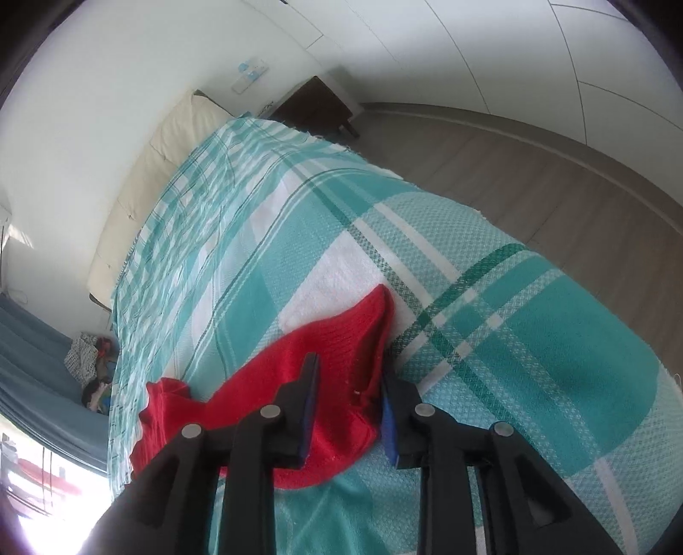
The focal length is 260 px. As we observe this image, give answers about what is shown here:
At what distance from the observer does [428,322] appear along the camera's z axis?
4.29 inches

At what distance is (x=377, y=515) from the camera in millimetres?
93

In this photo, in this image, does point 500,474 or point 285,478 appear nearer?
point 500,474

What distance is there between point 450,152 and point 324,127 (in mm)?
747

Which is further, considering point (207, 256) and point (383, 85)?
point (383, 85)

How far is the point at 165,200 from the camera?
109.7cm

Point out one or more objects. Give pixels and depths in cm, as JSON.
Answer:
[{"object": "sleeve cuff", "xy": [341, 337], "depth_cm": 12.9}]

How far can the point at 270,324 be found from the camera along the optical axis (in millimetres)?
186

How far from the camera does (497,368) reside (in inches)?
3.38

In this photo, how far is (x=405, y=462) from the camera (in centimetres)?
6.5

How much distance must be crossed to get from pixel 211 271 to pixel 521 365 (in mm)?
376

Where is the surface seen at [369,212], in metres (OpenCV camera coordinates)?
(0.015, -0.050, 0.156)

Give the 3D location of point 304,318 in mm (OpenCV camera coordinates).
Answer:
(-26, 16, 162)

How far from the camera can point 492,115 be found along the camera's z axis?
0.69 metres

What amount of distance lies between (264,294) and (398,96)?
54.22 inches

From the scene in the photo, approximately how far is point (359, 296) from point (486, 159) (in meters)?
0.89

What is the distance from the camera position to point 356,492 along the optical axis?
0.10 m

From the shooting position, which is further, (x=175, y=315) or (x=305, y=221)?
(x=175, y=315)
